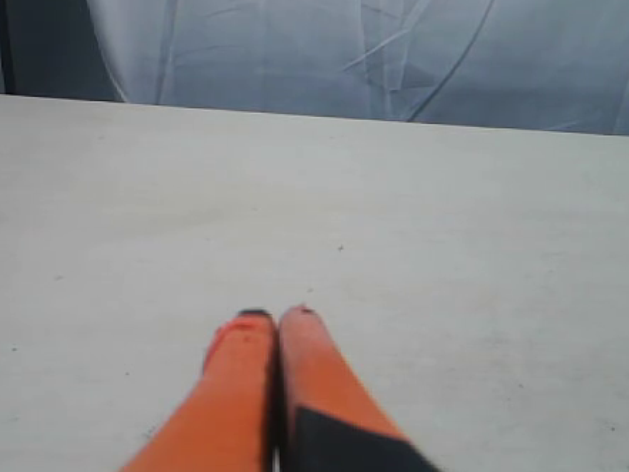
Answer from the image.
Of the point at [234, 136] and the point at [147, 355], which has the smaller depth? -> point at [147, 355]
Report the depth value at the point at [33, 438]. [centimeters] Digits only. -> 35
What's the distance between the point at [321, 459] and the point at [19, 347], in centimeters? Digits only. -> 36
